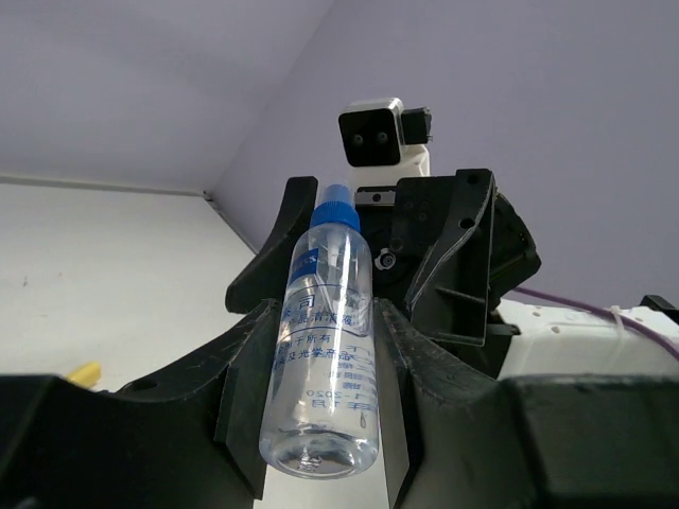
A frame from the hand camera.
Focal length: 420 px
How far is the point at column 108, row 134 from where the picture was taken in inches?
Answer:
Around 27.6 inches.
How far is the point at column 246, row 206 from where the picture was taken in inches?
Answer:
Around 38.9 inches.
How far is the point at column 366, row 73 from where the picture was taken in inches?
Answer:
Around 32.4 inches.
